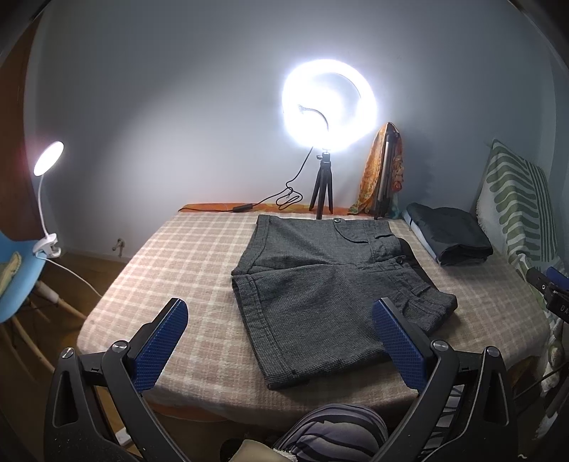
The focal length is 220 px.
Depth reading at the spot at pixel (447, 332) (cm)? 30.3
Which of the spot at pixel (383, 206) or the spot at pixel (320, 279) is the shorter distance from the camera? spot at pixel (320, 279)
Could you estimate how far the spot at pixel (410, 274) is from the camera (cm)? 42.2
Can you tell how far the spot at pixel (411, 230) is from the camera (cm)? 62.4
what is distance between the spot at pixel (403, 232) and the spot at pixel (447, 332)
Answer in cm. 37.5
